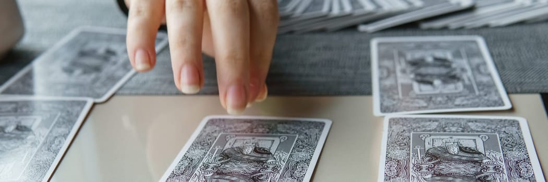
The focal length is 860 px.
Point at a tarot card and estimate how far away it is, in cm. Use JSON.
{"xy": [434, 75], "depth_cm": 46.2}
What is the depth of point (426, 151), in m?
0.39
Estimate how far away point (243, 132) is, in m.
0.42
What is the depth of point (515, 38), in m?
0.50
